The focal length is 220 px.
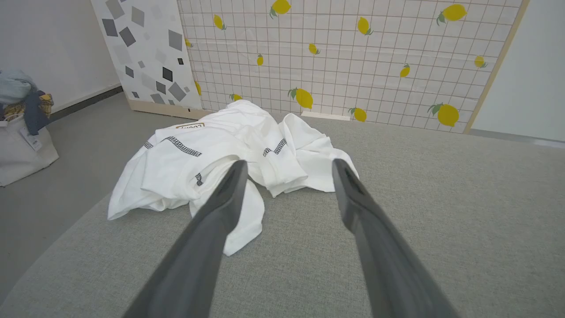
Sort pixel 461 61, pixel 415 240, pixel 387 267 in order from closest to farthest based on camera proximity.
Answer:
pixel 387 267, pixel 415 240, pixel 461 61

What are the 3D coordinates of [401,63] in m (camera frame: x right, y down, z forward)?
(0.457, -0.325, 0.808)

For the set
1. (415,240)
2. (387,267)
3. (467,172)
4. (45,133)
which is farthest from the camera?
(45,133)

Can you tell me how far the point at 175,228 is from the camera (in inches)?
10.19

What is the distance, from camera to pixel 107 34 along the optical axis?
113.0cm

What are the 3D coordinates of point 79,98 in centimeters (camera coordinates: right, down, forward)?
(-141.5, -35.7, 146.9)

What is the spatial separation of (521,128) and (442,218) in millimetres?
1183

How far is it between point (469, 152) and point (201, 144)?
1.429 ft

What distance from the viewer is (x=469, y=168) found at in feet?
1.053

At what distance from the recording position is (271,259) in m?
0.222

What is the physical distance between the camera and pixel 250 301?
19.4cm

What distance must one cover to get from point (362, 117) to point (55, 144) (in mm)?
1642

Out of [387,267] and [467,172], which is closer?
[387,267]

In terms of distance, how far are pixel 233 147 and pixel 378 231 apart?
260mm

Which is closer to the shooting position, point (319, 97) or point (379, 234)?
point (379, 234)

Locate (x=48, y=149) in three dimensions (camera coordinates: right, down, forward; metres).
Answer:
(-1.128, 0.003, 0.998)

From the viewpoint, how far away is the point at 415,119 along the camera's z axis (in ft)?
2.961

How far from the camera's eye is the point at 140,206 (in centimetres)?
26.5

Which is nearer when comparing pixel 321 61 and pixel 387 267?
pixel 387 267

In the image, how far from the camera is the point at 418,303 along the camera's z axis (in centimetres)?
5.1

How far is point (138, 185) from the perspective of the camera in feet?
0.860

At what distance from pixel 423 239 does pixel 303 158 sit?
0.168m

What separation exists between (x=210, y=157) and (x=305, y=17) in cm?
76.5
